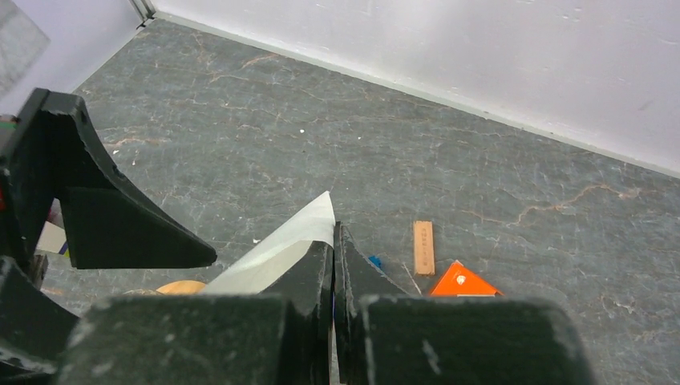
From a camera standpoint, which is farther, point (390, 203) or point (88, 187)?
point (390, 203)

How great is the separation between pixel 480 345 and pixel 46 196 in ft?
0.629

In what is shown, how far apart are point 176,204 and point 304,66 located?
0.342 m

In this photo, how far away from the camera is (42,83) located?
0.690 metres

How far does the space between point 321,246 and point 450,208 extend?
42.3 centimetres

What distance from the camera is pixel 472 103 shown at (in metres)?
0.587

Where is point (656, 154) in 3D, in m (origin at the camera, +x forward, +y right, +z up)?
(0.509, 0.471, 0.058)

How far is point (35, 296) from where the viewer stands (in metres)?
0.103

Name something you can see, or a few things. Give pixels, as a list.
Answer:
- paper (281,249)

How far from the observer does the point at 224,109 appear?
2.041ft

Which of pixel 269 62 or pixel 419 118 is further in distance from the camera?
pixel 269 62

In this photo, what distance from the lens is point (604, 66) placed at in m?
0.453

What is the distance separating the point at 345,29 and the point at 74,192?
1.763ft

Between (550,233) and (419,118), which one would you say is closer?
(550,233)

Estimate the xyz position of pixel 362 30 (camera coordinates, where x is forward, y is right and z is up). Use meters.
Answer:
(0.586, 0.040, 0.276)

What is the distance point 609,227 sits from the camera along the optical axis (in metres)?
0.474

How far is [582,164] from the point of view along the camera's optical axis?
0.522 metres

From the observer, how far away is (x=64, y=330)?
4.35 inches
